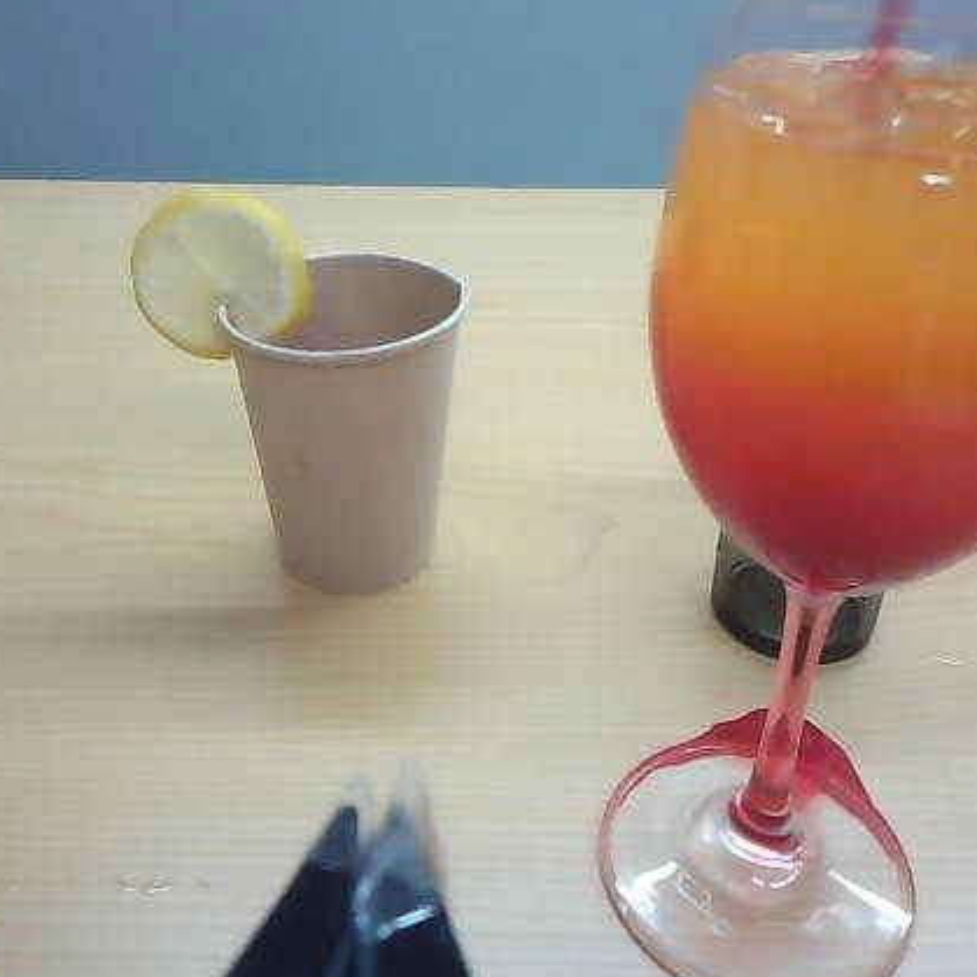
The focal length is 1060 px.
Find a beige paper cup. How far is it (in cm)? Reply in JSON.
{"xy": [346, 395], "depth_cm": 29.9}
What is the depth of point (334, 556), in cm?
33.7
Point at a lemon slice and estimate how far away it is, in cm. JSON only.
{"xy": [215, 248], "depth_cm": 31.6}
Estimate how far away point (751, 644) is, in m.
0.325
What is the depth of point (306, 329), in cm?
35.2
